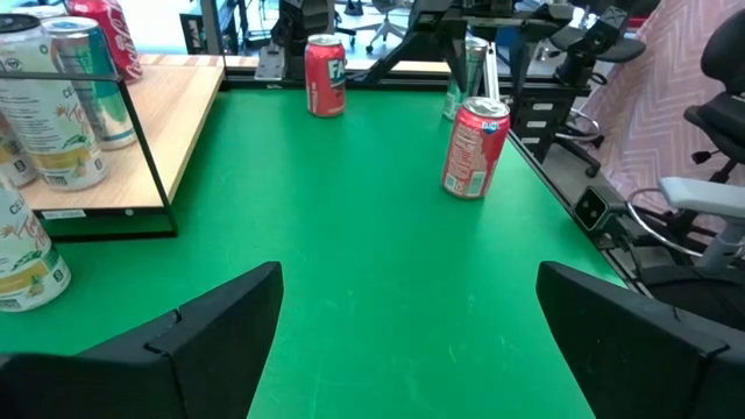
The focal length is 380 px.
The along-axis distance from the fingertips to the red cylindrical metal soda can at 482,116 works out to 0.355 metres.
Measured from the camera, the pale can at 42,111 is 0.332 metres away.
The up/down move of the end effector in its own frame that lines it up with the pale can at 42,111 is 0.027 metres up.
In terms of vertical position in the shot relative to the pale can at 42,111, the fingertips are further down.
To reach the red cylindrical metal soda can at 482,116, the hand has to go right.
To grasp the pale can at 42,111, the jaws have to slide left.
